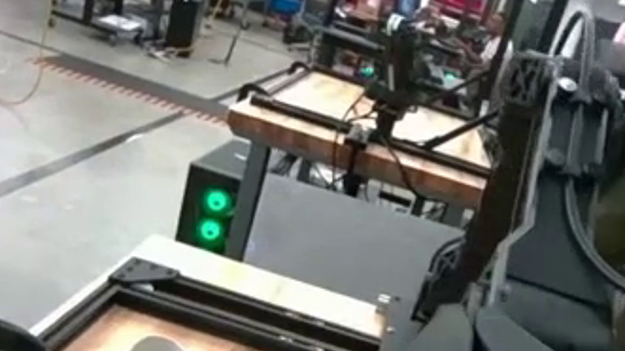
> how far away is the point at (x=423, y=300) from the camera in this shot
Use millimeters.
669 mm.
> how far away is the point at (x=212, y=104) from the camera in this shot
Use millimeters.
4923 mm.
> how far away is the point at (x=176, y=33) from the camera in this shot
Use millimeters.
5850 mm.
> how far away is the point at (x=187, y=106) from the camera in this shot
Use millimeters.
4738 mm.
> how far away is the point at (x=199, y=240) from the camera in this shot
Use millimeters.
2342 mm.
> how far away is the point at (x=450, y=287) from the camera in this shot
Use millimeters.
623 mm.
